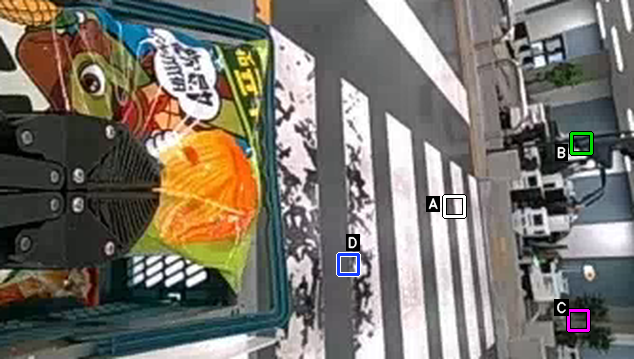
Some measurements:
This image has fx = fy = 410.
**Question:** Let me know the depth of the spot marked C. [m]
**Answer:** roughly 11.46m

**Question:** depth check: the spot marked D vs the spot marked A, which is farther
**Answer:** the spot marked A

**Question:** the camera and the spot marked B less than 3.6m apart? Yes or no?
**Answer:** no

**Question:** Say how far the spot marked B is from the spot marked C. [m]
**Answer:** roughly 8.17m

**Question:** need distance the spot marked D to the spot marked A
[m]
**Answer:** roughly 2.66m

